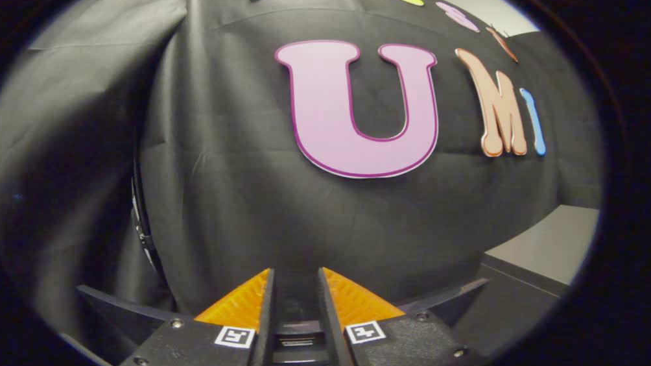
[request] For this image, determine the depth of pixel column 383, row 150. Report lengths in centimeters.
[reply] Close to 34.7 cm.
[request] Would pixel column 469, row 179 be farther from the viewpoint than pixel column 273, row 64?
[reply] Yep.
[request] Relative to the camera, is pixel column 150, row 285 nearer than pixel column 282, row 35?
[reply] Yep.
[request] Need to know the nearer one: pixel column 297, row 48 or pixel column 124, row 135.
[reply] The closer one is pixel column 124, row 135.
